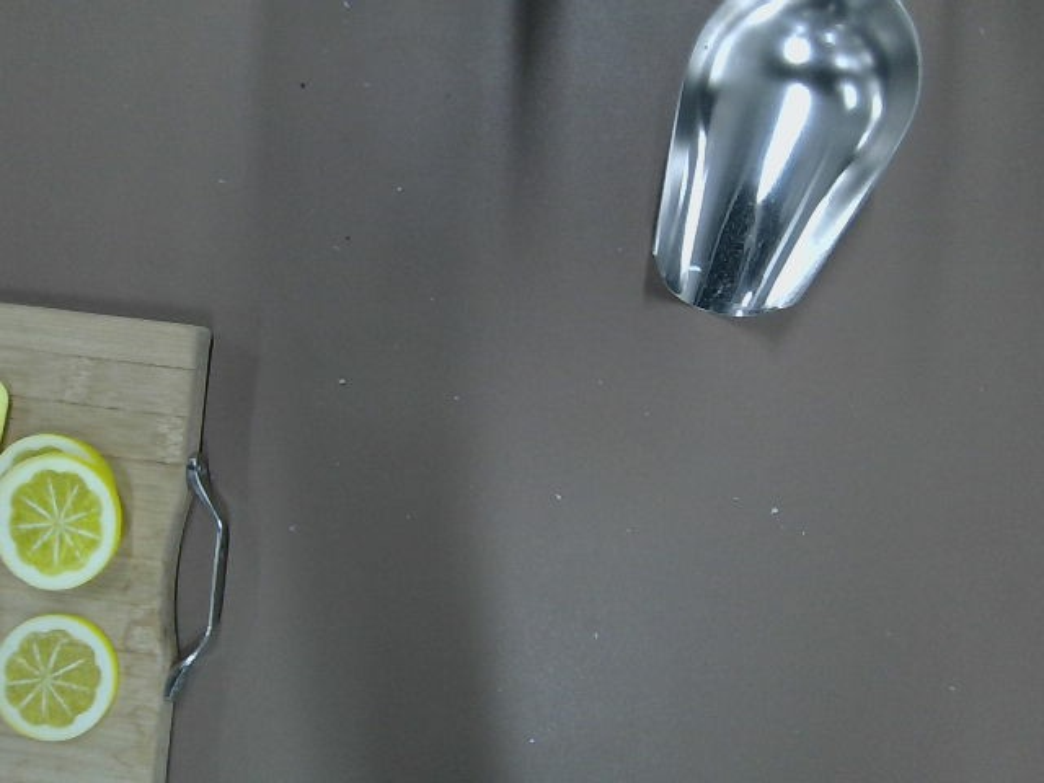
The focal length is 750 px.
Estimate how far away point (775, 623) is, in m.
0.36
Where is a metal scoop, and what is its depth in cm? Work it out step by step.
Position in the image: (800, 90)
Edges: (675, 130), (881, 171)
Apparent size = √((881 − 675)² + (171 − 130)²) = 210 px
Real size ≈ 9.1 cm
Distance from the camera = focal length × real size ÷ apparent size = 750 × 9.1 ÷ 210 = 32.5 cm
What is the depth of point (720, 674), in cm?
36.3
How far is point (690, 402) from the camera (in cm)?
36.1
